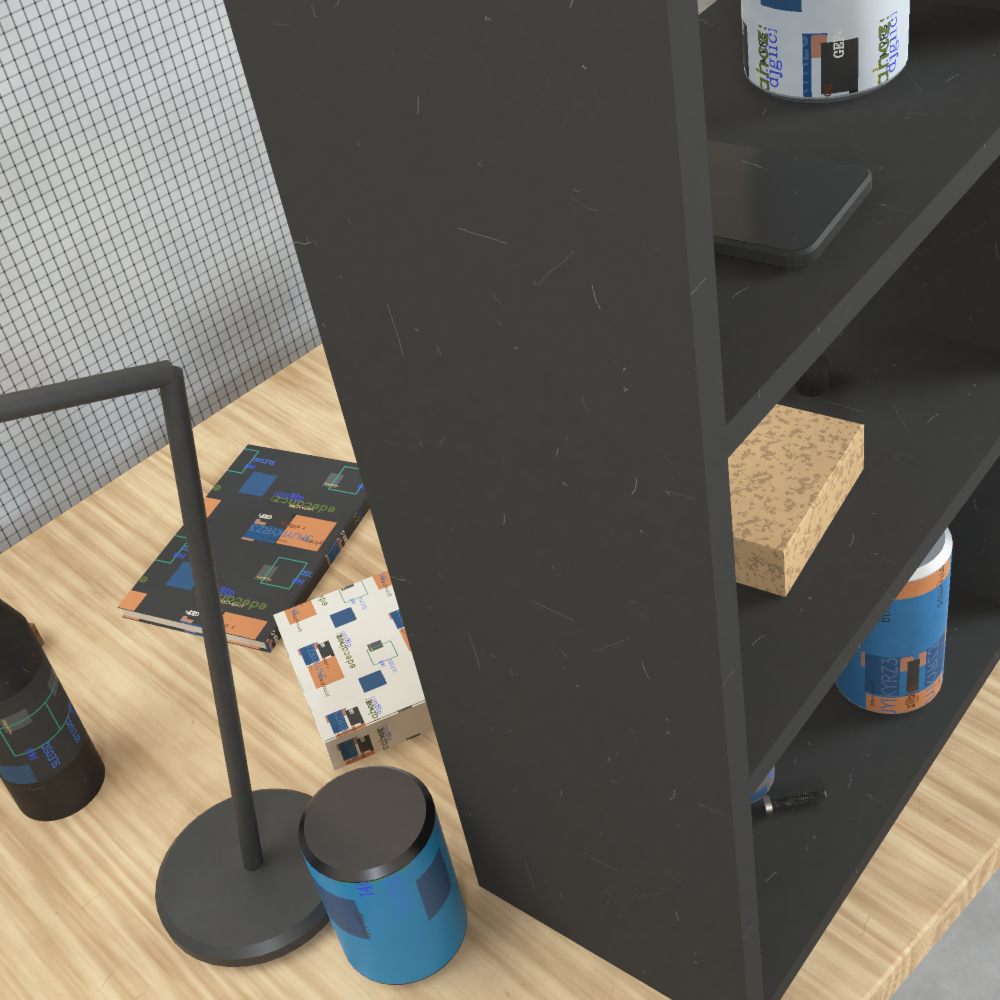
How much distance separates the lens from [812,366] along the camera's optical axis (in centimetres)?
80.5

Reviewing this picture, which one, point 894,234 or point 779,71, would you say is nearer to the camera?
point 894,234

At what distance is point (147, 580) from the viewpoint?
108.5cm

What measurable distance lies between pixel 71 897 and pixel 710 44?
622 mm

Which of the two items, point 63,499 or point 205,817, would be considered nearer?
point 205,817

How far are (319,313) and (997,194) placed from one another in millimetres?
382

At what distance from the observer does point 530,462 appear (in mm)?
556

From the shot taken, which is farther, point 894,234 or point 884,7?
point 884,7

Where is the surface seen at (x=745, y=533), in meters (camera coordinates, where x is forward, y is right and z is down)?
(0.694, 0.117, 0.016)

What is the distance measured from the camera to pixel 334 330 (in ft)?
1.918

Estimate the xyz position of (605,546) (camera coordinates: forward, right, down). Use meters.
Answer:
(0.559, 0.041, 0.018)

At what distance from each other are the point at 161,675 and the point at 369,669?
16.7 centimetres

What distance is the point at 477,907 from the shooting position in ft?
2.773

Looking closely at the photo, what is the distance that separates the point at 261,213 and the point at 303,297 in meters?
0.103

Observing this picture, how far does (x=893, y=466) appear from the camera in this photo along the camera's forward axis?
758mm

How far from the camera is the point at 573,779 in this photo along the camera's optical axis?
0.696m

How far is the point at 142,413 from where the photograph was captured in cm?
130.5

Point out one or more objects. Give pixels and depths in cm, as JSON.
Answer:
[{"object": "cap", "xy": [814, 379], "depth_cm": 80.2}]
